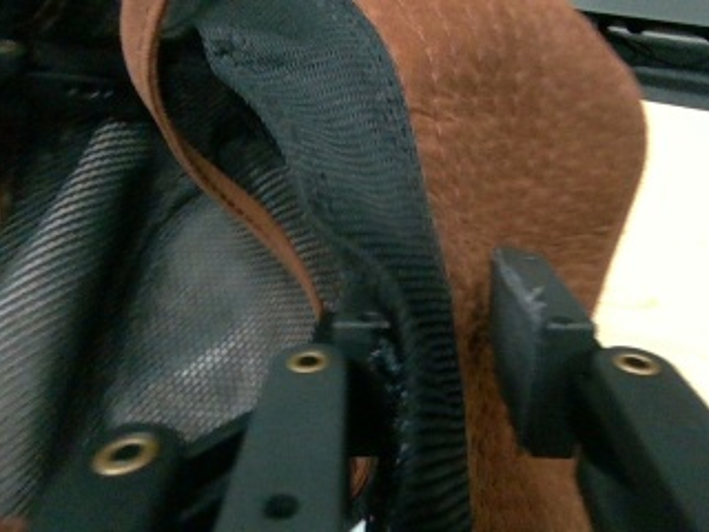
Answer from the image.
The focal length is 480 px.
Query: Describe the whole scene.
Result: A close-up shows a brown, leather-like item with a black woven edge and a dark, ribbed fabric interior, with a thin brown strap curving across it. Black gripper parts with brass-coloured round fittings reach in from the bottom, and a pale surface is visible on the right.
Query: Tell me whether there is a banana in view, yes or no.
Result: No, there is no banana in view.
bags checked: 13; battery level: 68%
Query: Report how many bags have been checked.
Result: 13 bags
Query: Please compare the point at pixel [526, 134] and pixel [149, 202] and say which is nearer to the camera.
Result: The point at pixel [526, 134].
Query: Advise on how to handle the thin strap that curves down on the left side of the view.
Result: Grip it gently along its length and move slowly so it doesn't snag on the nearby gripper parts.
